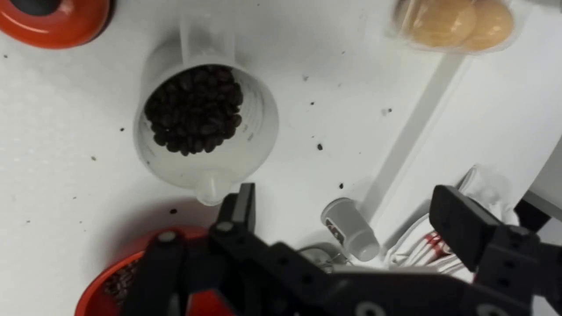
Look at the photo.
- If the gripper were directly over the jug at (259, 118) but should be over the grey shaker at (350, 228), which way should it shift to correct the error, left or right?
Options: right | left
- right
- Suppose scene points in front of the lens get negative z values. Which object's z is the maximum of the two, the grey shaker at (350, 228) or the jug at (259, 118)?
Options: the grey shaker | the jug
- the jug
- If pixel rows were numbered from the bottom of the photo upward, which of the grey shaker at (350, 228) or the jug at (259, 118) would sit on a higher-numbered row?
Options: the jug | the grey shaker
- the jug
- After a horizontal flip of the image, would the jug at (259, 118) sit on the left side of the grey shaker at (350, 228)?
Options: no | yes
- no
- Does the grey shaker at (350, 228) miss out on being the more distant of it and the jug at (259, 118) from the lens?
Options: yes | no
- no
